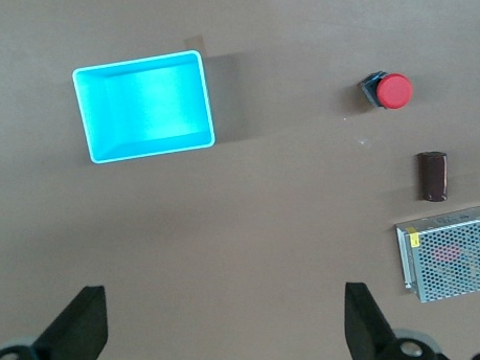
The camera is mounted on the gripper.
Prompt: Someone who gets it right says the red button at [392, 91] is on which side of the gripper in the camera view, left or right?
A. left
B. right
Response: B. right

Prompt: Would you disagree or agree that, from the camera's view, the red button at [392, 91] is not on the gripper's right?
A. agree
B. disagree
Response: B. disagree

